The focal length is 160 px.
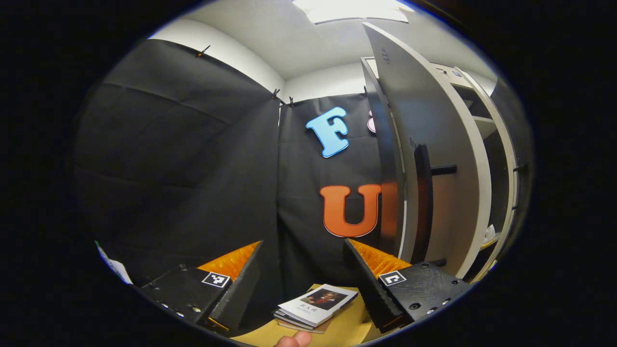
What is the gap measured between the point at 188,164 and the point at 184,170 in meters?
0.031

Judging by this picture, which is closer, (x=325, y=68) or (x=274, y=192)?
(x=274, y=192)

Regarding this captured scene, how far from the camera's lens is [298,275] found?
2.692 ft

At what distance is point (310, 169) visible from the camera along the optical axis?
3.039 feet

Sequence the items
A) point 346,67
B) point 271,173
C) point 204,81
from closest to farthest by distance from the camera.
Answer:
point 204,81 < point 271,173 < point 346,67

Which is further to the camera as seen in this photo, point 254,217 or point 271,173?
point 271,173

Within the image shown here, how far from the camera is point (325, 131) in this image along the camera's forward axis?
938 millimetres

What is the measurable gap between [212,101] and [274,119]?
0.493m

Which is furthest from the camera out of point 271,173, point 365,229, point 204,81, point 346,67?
point 346,67

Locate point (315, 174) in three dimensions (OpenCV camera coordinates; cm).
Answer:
(5.0, -1.1, 90.8)

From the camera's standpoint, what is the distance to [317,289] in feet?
1.608

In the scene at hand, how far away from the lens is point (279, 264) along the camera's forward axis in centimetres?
88.2

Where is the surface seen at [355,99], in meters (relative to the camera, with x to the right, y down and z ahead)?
(0.323, -0.588, 0.885)

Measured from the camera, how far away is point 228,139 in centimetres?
64.3

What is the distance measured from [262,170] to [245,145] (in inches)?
7.68

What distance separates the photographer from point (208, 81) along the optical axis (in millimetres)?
470

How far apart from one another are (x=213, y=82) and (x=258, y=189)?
687 mm

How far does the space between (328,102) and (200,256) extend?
1242mm

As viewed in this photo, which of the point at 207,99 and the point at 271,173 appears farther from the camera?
the point at 271,173

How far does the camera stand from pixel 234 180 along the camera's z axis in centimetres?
67.1

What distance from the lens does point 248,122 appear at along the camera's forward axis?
75.6 cm

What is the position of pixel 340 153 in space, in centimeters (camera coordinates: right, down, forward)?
(19.2, -14.5, 87.5)

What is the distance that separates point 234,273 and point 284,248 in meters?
0.935
